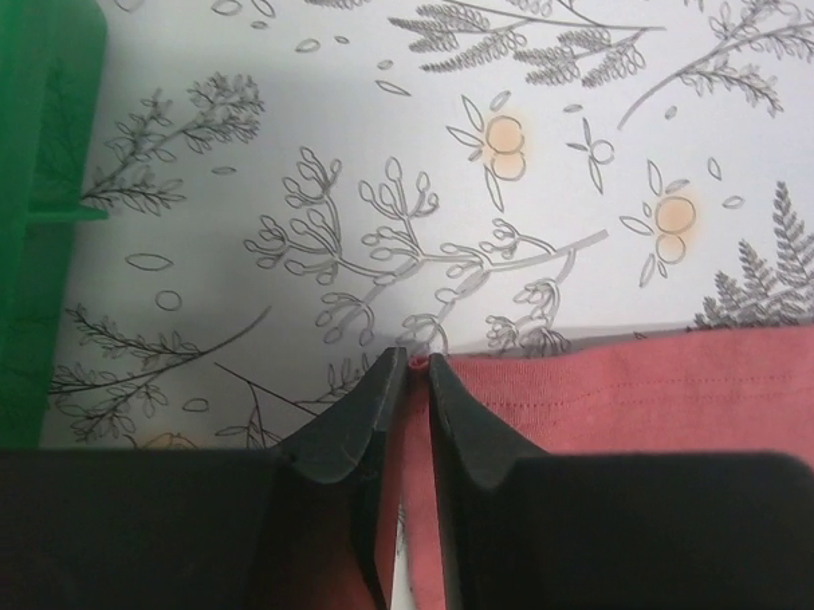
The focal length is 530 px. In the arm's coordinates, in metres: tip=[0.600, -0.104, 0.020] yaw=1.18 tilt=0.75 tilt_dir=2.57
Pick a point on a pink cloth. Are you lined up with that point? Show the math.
Pink cloth: pixel (775, 389)
Going straight down, the gripper lands at: (413, 362)
Offset right in the image ≈ 0.118 m
Offset up in the image ≈ -0.013 m
Image right, in the arm's axes = (cos(yaw), sin(yaw)) = (cos(1.18), sin(1.18)) = (0.381, 0.925)
Image up, in the arm's axes = (-sin(yaw), cos(yaw)) = (-0.925, 0.381)
Move = offset right * image right + offset up * image up = 0.118 * (0.381, 0.925) + (-0.013) * (-0.925, 0.381) = (0.057, 0.104) m
Goal = tip + move = (0.600, -0.104) + (0.057, 0.104) = (0.657, 0.000) m
Length of the move = sqrt(0.057^2 + 0.104^2) = 0.119 m
Lined up (within 0.02 m)? 0.119 >= 0.02, so no
